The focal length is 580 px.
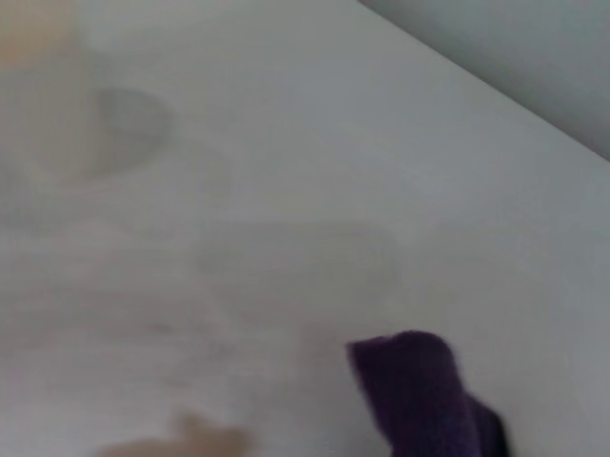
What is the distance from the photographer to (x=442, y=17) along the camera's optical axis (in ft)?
1.442

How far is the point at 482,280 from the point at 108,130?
0.247 metres

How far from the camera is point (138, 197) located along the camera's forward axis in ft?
1.114

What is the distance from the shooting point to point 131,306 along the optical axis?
298 mm

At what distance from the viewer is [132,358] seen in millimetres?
282

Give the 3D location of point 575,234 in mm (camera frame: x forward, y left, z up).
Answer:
(343, -155, -3)

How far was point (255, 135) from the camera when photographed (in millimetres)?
378

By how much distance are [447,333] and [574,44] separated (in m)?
0.209

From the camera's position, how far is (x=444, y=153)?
380 millimetres

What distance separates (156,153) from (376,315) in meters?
0.170

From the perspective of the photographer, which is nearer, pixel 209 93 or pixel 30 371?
pixel 30 371

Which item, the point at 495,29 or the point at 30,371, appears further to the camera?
the point at 495,29

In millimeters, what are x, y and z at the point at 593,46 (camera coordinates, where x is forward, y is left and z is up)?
(362, -175, 114)

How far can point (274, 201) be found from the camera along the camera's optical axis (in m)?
0.346

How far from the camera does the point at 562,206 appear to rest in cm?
35.6

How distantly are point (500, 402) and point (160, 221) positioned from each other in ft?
0.668

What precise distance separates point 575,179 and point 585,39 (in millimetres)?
87

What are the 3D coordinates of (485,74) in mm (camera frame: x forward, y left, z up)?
(437, -131, 117)

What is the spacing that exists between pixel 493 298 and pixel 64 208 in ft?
0.804

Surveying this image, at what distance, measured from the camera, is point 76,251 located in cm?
31.5

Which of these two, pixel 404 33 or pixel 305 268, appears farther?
pixel 404 33
